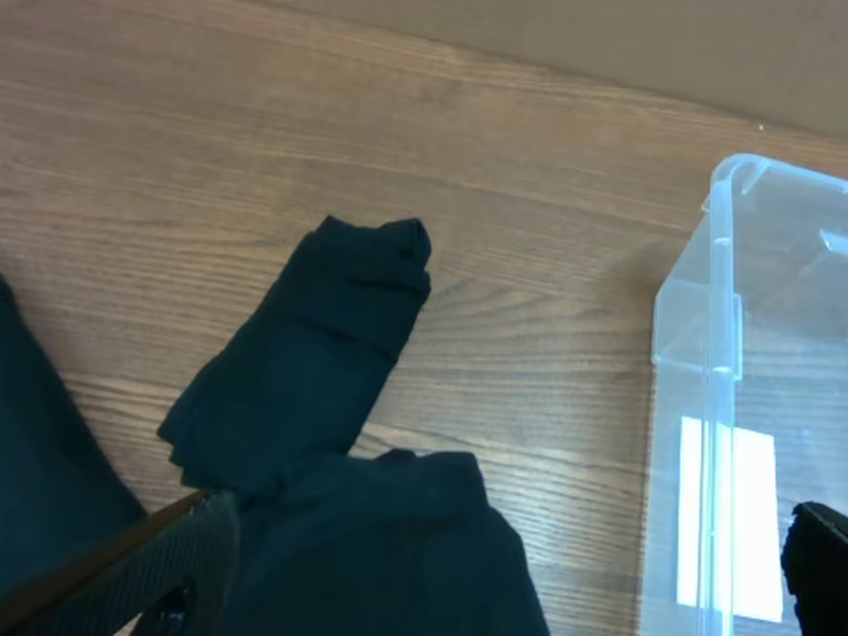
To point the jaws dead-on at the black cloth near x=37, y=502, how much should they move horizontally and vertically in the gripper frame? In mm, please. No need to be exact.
235 millimeters left, then 135 millimeters down
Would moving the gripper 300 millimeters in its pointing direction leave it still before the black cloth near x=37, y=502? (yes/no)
No
